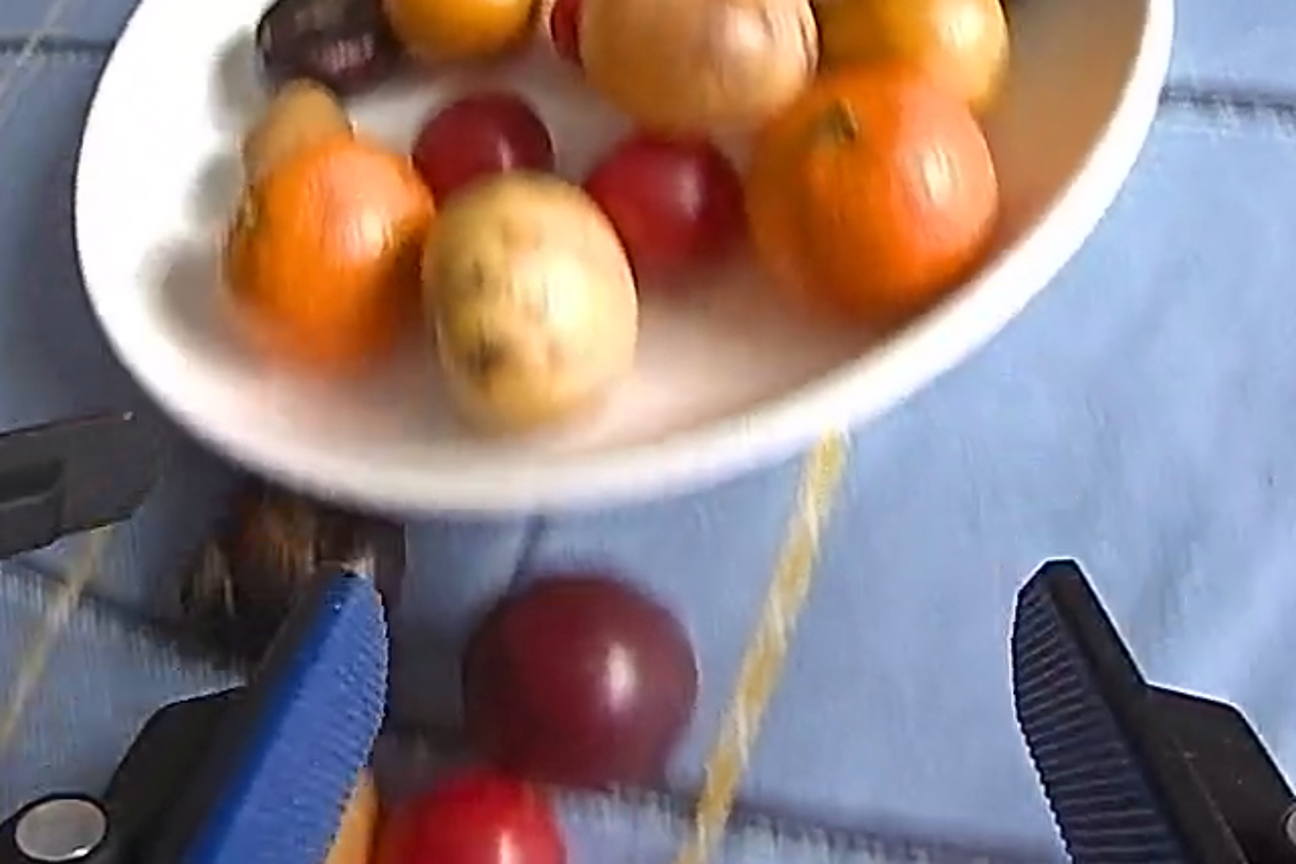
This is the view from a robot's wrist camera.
Which side edge, left or right, could the orange near (871, 182) reach only after the longer sideways trip?
=> Left.
Nudging the orange near (871, 182) so it sits further from the image's vertical centre line means moving it which way, right or left?
=> Right.
Measuring in pixels up from the bottom edge of the photo, is the orange near (871, 182) at a greater height than the dark fruit near (578, 675)?
=> Yes.
